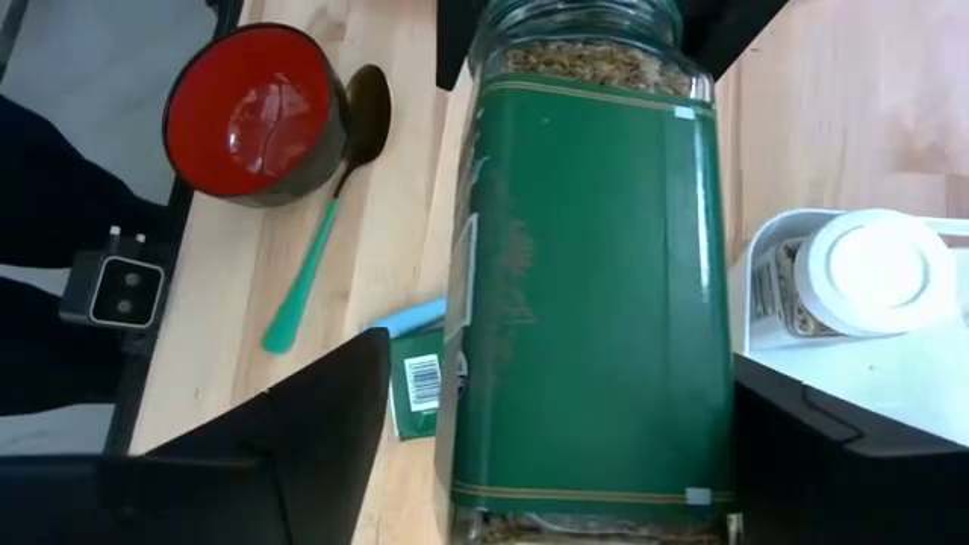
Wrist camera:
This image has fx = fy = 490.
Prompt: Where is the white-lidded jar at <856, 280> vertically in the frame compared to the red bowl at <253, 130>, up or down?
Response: down

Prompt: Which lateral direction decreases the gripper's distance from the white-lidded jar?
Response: right

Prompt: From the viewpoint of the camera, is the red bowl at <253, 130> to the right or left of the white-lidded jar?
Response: left

